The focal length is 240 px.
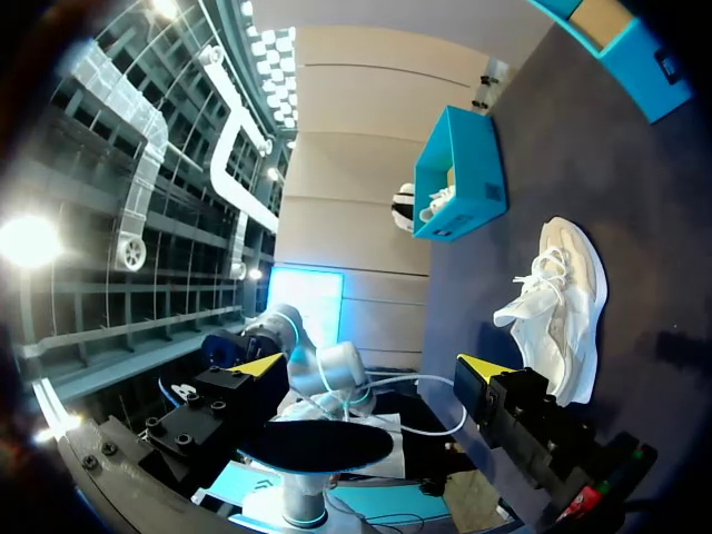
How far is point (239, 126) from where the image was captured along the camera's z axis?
13.875 ft

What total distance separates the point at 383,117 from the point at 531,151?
2140 mm

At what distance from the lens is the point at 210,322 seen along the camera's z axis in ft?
17.719

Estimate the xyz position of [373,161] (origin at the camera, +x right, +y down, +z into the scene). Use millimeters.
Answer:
(14, -1125, 2170)

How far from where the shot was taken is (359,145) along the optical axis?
2.165 meters

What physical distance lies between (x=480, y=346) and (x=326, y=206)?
1926mm

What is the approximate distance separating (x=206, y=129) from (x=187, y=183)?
4.580ft

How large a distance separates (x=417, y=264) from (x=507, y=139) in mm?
1770

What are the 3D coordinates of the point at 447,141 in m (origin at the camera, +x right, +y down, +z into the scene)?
(0.246, -0.428, 0.645)

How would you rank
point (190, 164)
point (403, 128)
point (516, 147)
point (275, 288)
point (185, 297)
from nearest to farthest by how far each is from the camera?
point (516, 147)
point (275, 288)
point (403, 128)
point (190, 164)
point (185, 297)

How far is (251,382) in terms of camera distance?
0.251ft

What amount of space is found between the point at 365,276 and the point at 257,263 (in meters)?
5.672

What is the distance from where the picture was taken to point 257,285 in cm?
665.6

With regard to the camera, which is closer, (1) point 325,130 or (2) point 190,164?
(1) point 325,130

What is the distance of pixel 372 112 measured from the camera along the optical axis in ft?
6.456

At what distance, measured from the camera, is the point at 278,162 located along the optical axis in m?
5.944

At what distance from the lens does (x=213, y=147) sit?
3.830m

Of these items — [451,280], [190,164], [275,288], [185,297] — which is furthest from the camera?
[185,297]

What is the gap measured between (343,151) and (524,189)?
214.2cm

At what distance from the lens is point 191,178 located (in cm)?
396.0

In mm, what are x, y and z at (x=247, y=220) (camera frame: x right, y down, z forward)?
(-3638, -1548, 6054)

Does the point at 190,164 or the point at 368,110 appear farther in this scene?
the point at 190,164

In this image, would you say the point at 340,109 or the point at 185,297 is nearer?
the point at 340,109
